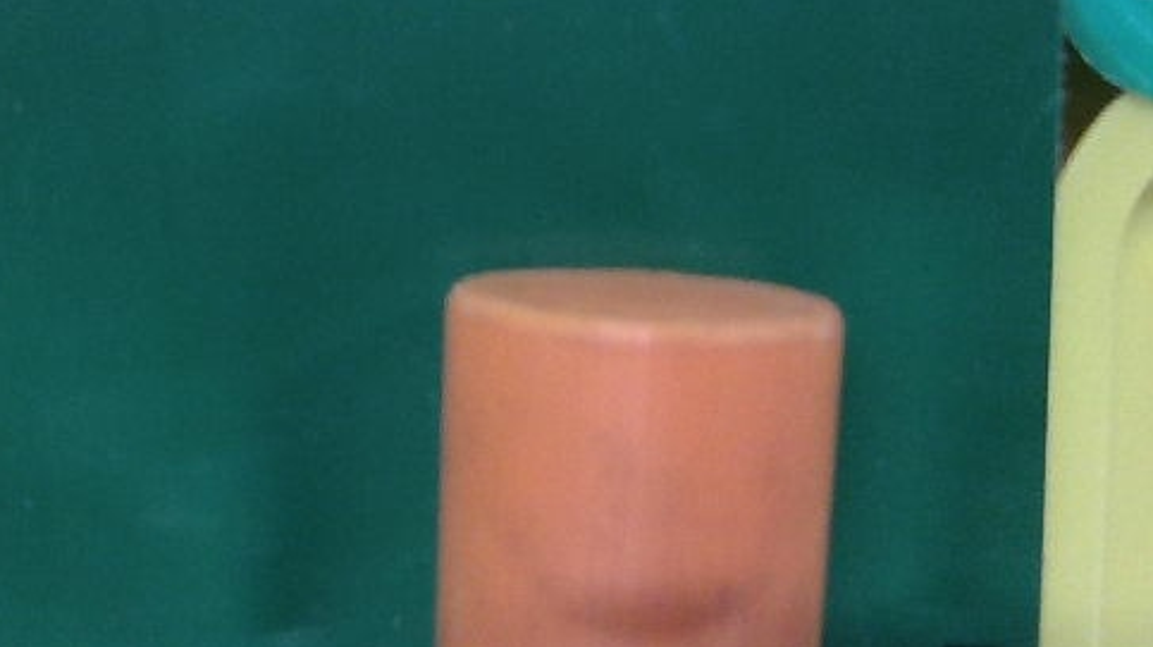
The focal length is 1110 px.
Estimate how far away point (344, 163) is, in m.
0.145
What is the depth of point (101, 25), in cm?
14.0
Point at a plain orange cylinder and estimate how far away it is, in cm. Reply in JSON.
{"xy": [629, 540], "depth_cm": 12.6}
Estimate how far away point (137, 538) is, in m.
0.151
